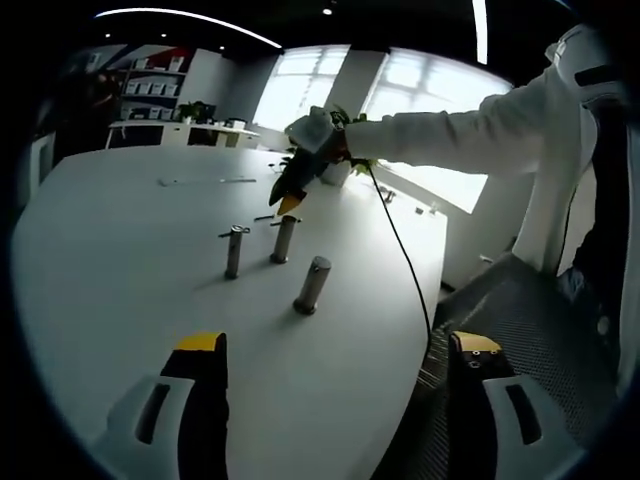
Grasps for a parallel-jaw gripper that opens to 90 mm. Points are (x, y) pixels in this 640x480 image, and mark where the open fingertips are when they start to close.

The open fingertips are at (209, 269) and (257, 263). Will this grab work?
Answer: No

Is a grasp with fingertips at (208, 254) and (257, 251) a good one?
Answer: Yes

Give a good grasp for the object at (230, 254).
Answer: [[228, 244], [240, 262]]

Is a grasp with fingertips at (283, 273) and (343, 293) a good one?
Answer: Yes

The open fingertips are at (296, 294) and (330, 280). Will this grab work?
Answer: Yes

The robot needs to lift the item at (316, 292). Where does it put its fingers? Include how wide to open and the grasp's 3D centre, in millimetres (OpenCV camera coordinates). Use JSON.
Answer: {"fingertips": [[298, 278], [328, 290]], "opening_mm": 34, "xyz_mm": [-21, 42, 220]}

